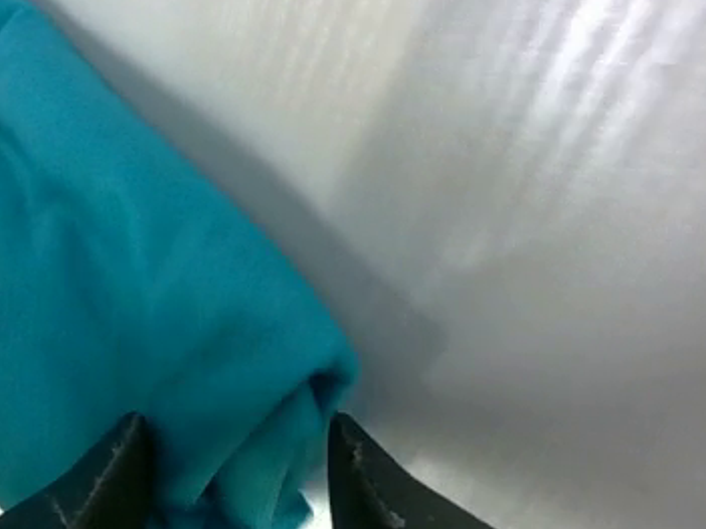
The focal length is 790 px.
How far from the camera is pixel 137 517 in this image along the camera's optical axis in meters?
0.12

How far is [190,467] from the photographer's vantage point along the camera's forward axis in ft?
0.46

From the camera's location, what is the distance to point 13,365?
147 mm

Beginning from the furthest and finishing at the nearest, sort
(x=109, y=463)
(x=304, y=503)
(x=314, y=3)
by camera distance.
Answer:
(x=304, y=503)
(x=314, y=3)
(x=109, y=463)

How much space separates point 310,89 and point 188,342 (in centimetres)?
5.0

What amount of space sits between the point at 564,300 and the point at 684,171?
0.03 m

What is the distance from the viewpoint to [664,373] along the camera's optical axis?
11.5 centimetres

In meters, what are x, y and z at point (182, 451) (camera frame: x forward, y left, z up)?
(0.140, 0.031, -0.034)

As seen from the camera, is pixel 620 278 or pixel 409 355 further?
pixel 409 355

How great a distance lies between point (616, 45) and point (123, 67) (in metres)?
0.10

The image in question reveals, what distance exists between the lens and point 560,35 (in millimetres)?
112

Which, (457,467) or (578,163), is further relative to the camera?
(457,467)

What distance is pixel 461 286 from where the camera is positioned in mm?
131

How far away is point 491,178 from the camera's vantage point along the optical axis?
12.3cm

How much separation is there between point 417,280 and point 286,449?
0.04 metres

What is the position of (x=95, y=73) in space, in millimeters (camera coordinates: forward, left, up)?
(168, 56, 41)

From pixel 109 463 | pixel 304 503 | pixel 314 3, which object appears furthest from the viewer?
pixel 304 503

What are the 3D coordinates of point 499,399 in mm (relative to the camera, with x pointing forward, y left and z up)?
(132, -24, -22)

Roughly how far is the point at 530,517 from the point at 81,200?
0.333 feet

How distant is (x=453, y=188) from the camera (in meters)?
0.13

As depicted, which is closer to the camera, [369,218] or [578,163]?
[578,163]

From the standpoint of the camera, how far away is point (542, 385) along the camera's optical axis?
0.415 feet

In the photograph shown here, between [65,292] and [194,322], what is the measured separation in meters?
0.03
